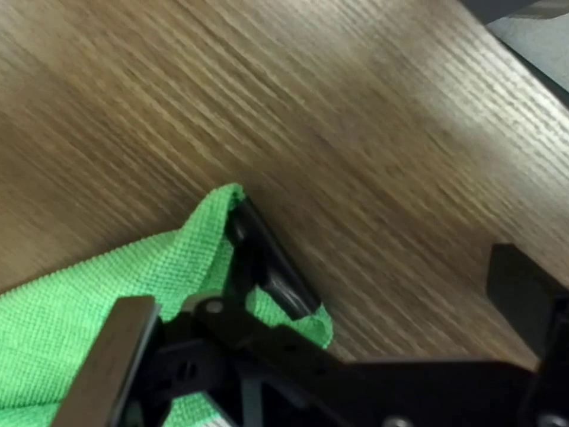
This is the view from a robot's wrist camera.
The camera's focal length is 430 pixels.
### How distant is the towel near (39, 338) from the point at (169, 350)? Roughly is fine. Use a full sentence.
Between the point at (169, 350) and the towel near (39, 338), the distance is 90 mm.

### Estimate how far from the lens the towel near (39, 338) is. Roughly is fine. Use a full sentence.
Looking through the camera, the towel near (39, 338) is about 170 mm away.

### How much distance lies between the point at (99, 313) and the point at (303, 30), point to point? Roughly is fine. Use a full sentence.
The estimated distance from the point at (303, 30) to the point at (99, 313) is 123 mm.

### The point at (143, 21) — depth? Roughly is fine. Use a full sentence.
The distance from the camera to the point at (143, 21) is 148 mm.

